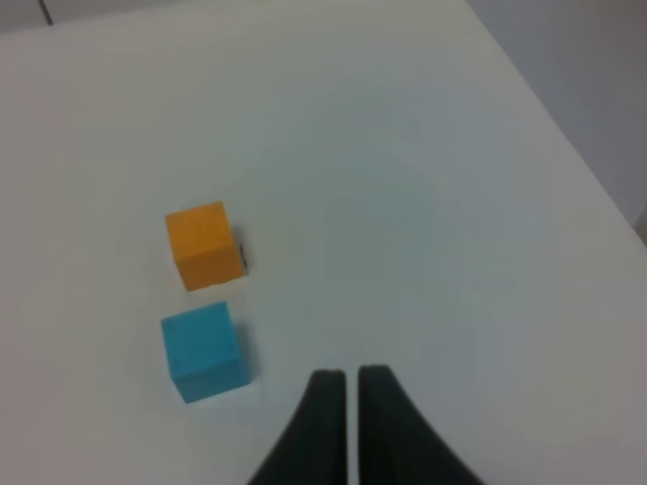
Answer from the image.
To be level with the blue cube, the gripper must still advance 21cm.
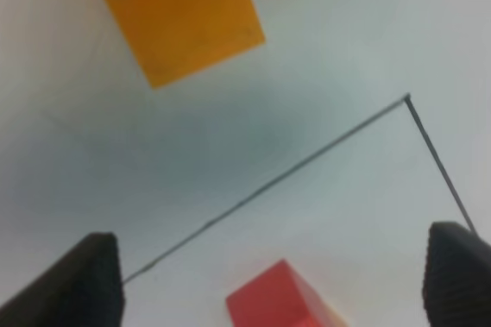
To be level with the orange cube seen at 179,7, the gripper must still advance 6cm.
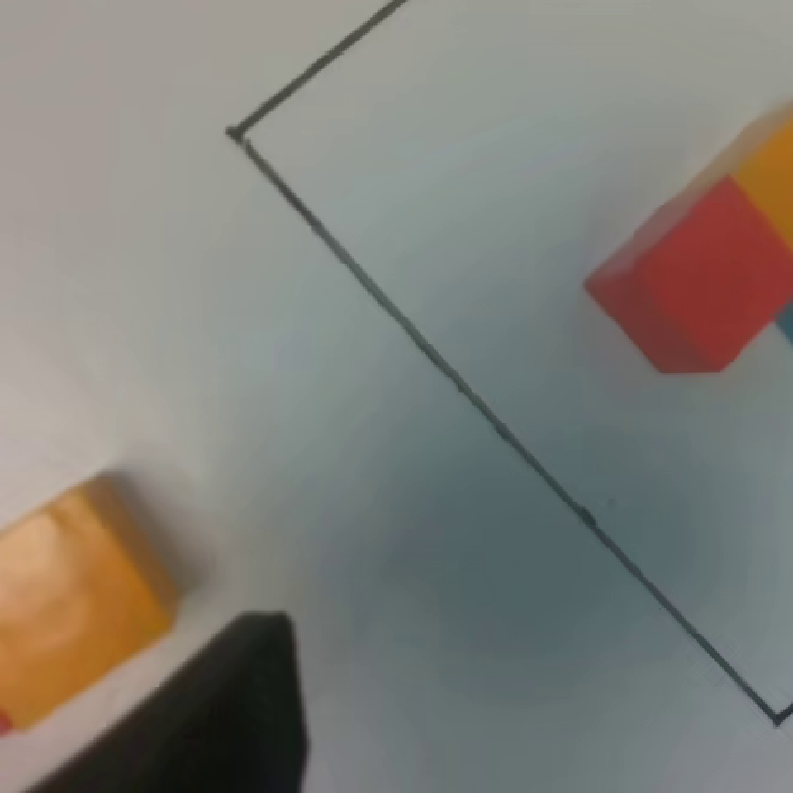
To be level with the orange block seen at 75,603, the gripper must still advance 10cm.
